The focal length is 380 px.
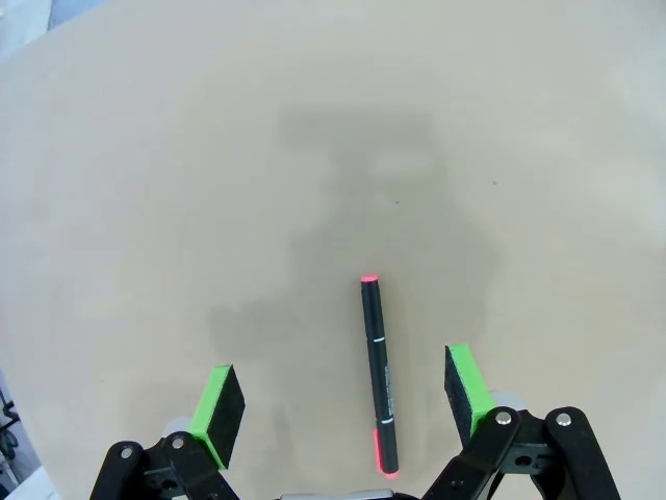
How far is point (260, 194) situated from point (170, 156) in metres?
0.060

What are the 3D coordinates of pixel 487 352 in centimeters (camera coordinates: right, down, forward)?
(8.9, 5.6, 20.6)

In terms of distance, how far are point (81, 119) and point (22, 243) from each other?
0.108 m

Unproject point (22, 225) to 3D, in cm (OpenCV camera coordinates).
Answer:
(-23.6, -2.3, 21.3)

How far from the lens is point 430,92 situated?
185 mm

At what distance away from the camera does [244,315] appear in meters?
0.211

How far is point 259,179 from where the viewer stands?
0.198m

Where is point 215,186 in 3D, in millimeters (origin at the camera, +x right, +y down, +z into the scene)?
(-67, -39, 200)

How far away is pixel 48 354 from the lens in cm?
22.8

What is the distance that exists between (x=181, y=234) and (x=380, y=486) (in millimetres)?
209

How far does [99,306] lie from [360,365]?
0.574 ft

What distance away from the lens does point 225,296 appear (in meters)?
0.210

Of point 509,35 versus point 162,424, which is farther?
point 162,424

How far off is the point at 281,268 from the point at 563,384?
0.195m

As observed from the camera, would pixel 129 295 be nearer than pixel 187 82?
No

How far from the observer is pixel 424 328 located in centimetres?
20.6

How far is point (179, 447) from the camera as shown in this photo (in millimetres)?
95

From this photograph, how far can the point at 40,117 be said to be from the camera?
200 mm

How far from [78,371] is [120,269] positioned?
98mm

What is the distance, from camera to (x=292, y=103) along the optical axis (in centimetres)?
19.1

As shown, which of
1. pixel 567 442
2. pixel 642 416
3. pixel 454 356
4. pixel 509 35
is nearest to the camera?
pixel 567 442

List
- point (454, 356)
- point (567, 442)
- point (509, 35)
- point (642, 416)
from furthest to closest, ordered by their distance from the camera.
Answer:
1. point (642, 416)
2. point (509, 35)
3. point (454, 356)
4. point (567, 442)

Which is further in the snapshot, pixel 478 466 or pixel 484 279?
pixel 484 279
